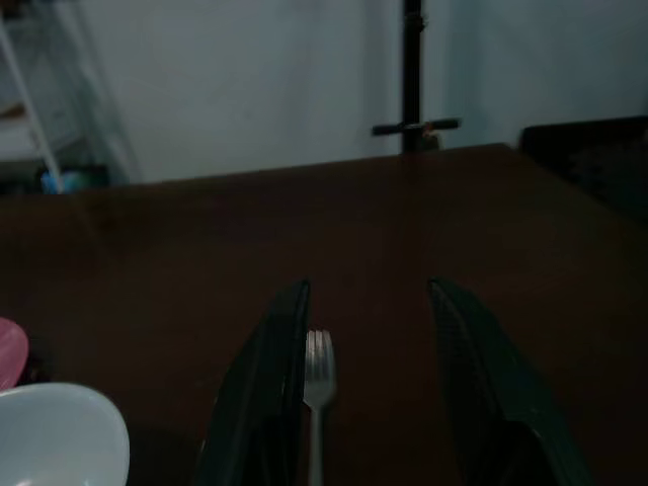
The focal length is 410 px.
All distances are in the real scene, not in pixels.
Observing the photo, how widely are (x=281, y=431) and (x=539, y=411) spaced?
0.041m

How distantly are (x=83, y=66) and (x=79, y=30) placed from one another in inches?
3.19

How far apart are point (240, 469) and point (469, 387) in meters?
0.045

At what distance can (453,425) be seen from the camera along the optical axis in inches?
3.41

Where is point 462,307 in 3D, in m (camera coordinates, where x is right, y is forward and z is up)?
(0.029, 0.088, -0.015)

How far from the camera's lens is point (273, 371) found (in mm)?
72

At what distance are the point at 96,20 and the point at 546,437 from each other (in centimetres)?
120.6

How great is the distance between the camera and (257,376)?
0.072 metres

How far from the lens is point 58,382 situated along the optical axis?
281 millimetres

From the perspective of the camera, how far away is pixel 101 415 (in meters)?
0.202

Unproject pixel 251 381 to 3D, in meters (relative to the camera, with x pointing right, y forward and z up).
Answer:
(-0.013, 0.071, -0.025)

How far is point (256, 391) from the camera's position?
69 mm

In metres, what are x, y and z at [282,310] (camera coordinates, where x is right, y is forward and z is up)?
(-0.009, 0.088, -0.016)

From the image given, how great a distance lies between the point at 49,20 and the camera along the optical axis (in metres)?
0.969

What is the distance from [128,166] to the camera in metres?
1.136

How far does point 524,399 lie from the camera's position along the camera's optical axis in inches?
2.61
